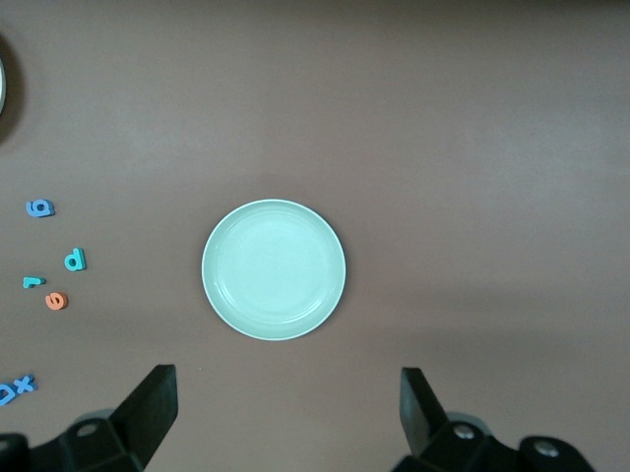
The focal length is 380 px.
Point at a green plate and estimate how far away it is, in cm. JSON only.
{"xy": [272, 263], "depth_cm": 54.7}
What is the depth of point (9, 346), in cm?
56.9
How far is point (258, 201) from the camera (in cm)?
51.5
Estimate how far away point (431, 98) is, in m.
0.525
